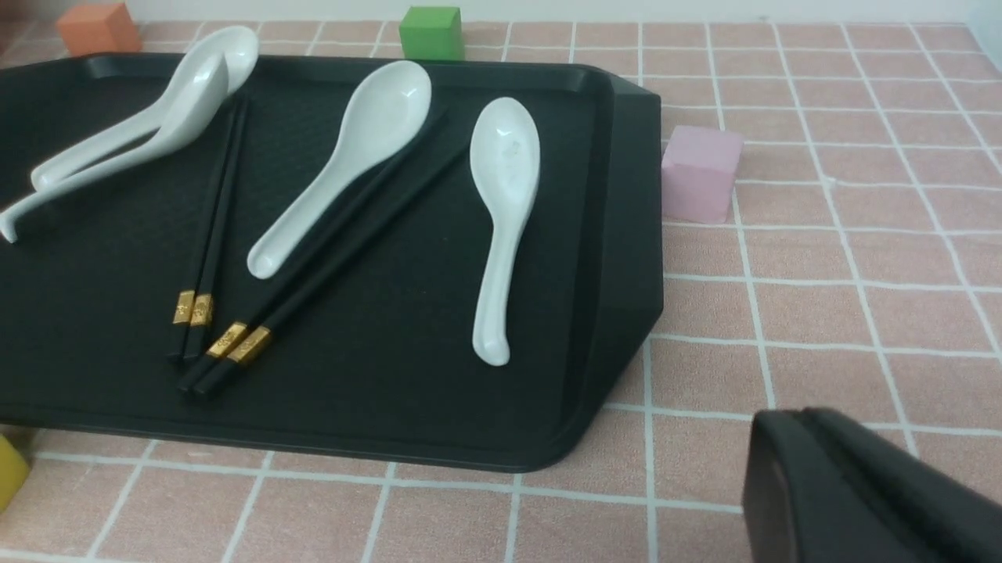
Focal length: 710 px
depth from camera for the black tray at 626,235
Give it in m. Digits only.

0.316

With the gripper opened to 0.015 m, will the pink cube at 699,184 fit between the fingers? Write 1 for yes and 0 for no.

0

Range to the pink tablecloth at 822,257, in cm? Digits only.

34.6

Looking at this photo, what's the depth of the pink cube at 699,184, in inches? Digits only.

14.0

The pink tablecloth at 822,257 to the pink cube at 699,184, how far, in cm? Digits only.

6.9

